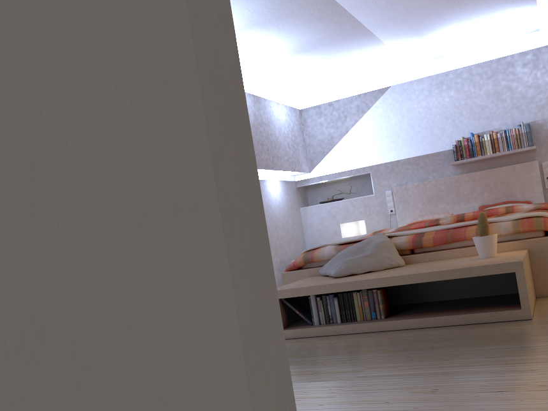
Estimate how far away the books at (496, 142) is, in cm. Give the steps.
Edge pixels: (492, 131), (497, 152)
Actual span ≈ 24.9 cm
Apparent span = √((497 - 492)² + (152 - 131)²) = 22 px
Focal length ≈ 570 px
Depth = focal length × actual span / apparent span = 570 × 24.9 / 22 = 645.1 cm
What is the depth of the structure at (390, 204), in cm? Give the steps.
Edge pixels: (388, 190), (391, 214)
Actual span ≈ 29.6 cm
Apparent span = √((391 - 388)² + (214 - 190)²) = 24 px
Depth = focal length × actual span / apparent span = 570 × 29.6 / 24 = 703.0 cm
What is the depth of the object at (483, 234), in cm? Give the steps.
Edge pixels: (479, 212), (496, 255)
Actual span ≈ 27.6 cm
Apparent span = √((496 - 479)² + (255 - 212)²) = 46 px
Depth = focal length × actual span / apparent span = 570 × 27.6 / 46 = 342.0 cm
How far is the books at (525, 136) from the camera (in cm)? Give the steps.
Edge pixels: (521, 122), (526, 147)
Actual span ≈ 28.0 cm
Apparent span = √((526 - 521)² + (147 - 122)²) = 25 px
Depth = focal length × actual span / apparent span = 570 × 28.0 / 25 = 638.4 cm
